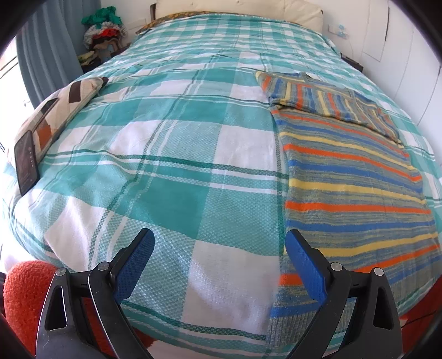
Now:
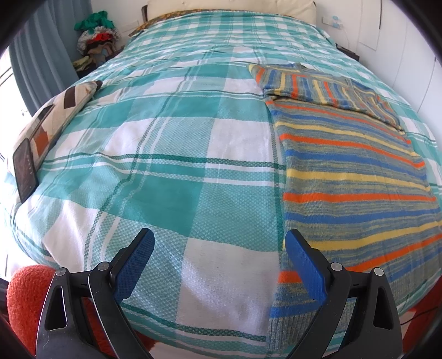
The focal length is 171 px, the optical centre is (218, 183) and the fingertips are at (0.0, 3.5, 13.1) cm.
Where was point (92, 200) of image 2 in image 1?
[98, 199]
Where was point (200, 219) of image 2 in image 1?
[207, 223]
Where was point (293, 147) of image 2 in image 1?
[296, 157]
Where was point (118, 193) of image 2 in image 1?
[126, 193]
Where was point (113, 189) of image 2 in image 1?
[119, 189]
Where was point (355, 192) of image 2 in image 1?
[352, 203]
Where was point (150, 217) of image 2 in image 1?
[158, 218]
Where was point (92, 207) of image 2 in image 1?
[98, 205]
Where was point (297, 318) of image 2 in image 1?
[295, 318]
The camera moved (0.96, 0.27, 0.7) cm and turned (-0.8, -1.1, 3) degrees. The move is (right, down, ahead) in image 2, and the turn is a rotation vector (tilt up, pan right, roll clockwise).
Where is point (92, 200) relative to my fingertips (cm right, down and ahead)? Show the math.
Same point in image 1: (98, 199)
Lens distortion: too large to triangulate
Depth by eye ≈ 14.5 cm
Right of the camera ≈ -13.4 cm
Down from the camera ≈ 1.9 cm
Offset = (right, down, depth) − fingertips = (-13.4, 1.9, 14.5) − (0.0, 3.5, 13.1) = (-13.4, -1.6, 1.4) cm
Between the fingers? no
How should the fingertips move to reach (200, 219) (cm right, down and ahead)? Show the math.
Same point in image 1: (207, 223)
Lens distortion: small
Corrected for the turn = (207, 223) rotated by (0.8, 1.1, -3) degrees = (212, 221)
Shift in x = 212 − 200 = 12 px
Pixels from centre = 212 − 218 = -6 px
Depth = (focal length × move right − pixels from centre × move ahead) ÷ shift = (171 × 0.96 − (-6) × 0.7) ÷ 12 = (164.16 − (-4.2)) ÷ 12 = 168.36 ÷ 12 = 14.0 cm
Right of the camera ≈ -1.5 cm
Down from the camera ≈ 3.1 cm
Offset = (right, down, depth) − fingertips = (-1.5, 3.1, 14.0) − (0.0, 3.5, 13.1) = (-1.5, -0.4, 0.9) cm
Between the fingers? maybe
